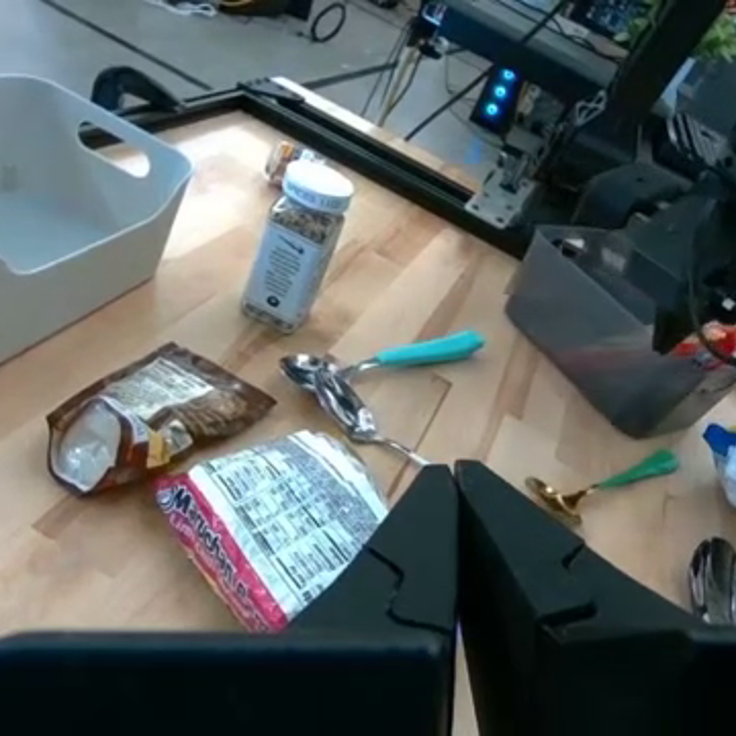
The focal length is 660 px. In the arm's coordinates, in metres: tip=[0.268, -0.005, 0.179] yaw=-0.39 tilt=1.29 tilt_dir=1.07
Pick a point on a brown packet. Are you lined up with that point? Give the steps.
Brown packet: at (170, 405)
Where the gripper would land, going straight down: below the image
Gap right in the image ≈ -0.064 m
Gap up in the image ≈ 0.193 m
Image right, in the arm's axes = (cos(yaw), sin(yaw)) = (cos(-0.39), sin(-0.39)) = (0.925, -0.380)
Image up, in the arm's axes = (-sin(yaw), cos(yaw)) = (0.380, 0.925)
Move = gap right · image right + gap up · image up = -0.064 · (0.925, -0.380) + 0.193 · (0.380, 0.925) = (0.014, 0.203) m
New position = tip + move = (0.268, -0.005) + (0.014, 0.203) = (0.282, 0.198) m
Length of the move = √(0.014² + 0.203²) = 0.203 m
Lined up (within 0.02 m)? 0.203 ≥ 0.02, so no
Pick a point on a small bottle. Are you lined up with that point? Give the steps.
Small bottle: at (307, 215)
Where the gripper would land, going straight down: below the image
Gap right in the image ≈ -0.025 m
Gap up in the image ≈ 0.311 m
Image right, in the arm's axes = (cos(yaw), sin(yaw)) = (cos(-0.39), sin(-0.39)) = (0.925, -0.380)
Image up, in the arm's axes = (-sin(yaw), cos(yaw)) = (0.380, 0.925)
Move = gap right · image right + gap up · image up = -0.025 · (0.925, -0.380) + 0.311 · (0.380, 0.925) = (0.095, 0.297) m
New position = tip + move = (0.268, -0.005) + (0.095, 0.297) = (0.363, 0.292) m
Length of the move = √(0.095² + 0.297²) = 0.312 m
Lined up (within 0.02 m)? 0.312 ≥ 0.02, so no
